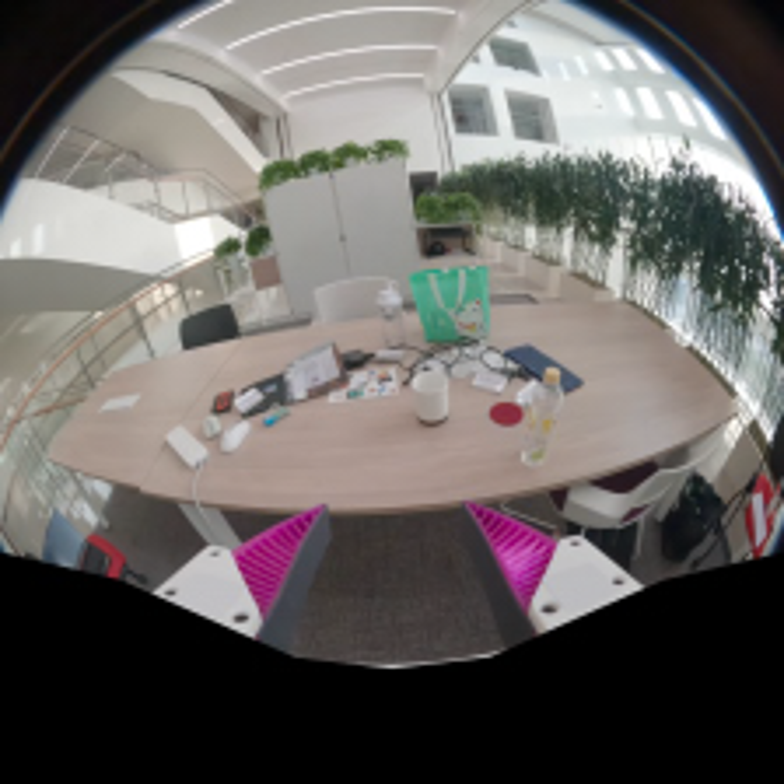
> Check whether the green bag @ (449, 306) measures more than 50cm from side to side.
No
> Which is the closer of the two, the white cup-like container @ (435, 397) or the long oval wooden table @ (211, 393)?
The white cup-like container
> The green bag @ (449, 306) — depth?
Around 101.1cm
